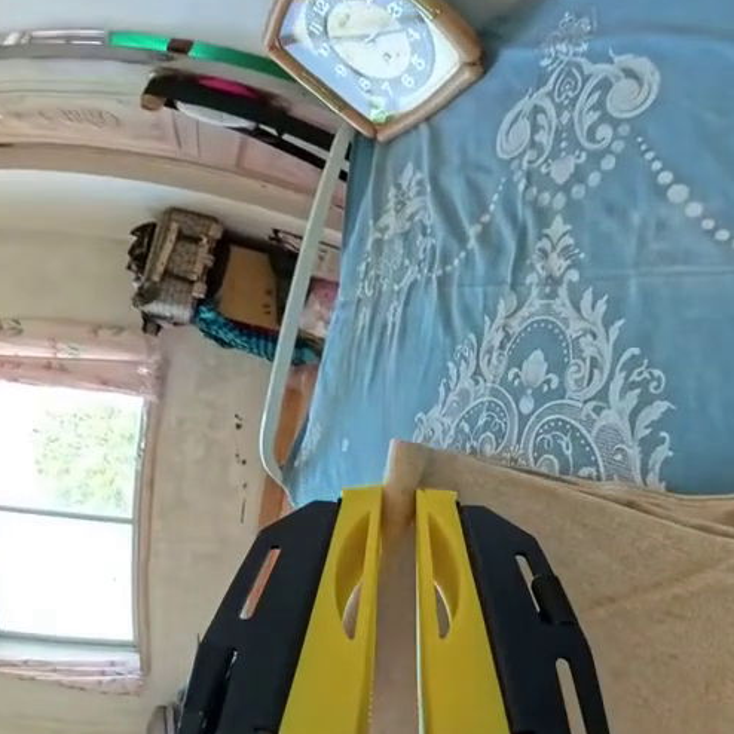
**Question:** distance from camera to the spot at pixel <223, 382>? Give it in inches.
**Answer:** Close to 106.6 inches.

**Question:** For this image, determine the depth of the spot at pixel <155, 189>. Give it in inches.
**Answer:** Around 64.7 inches.

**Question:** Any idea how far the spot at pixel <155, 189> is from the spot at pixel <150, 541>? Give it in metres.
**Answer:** About 2.230 metres.

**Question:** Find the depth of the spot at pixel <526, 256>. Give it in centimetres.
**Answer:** Its depth is about 39.8 centimetres.

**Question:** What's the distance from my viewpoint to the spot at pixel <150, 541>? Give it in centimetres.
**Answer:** The camera is 255.1 centimetres from the spot at pixel <150, 541>.

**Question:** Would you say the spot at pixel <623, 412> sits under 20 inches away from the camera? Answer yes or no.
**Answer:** Yes.

